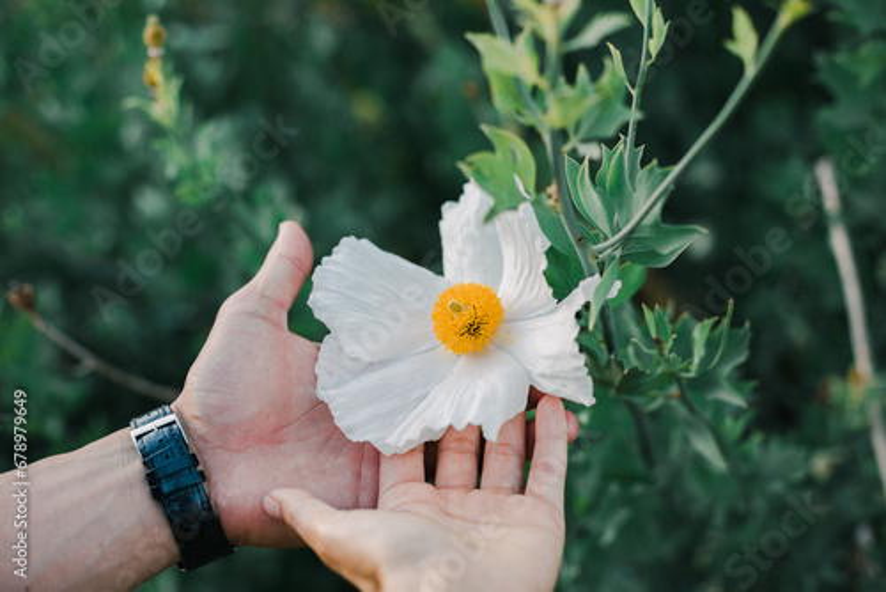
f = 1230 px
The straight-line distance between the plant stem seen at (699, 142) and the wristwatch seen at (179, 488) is 10 in.
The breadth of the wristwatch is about 1 in.
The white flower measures 5 in across.
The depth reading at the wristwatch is 20 in.
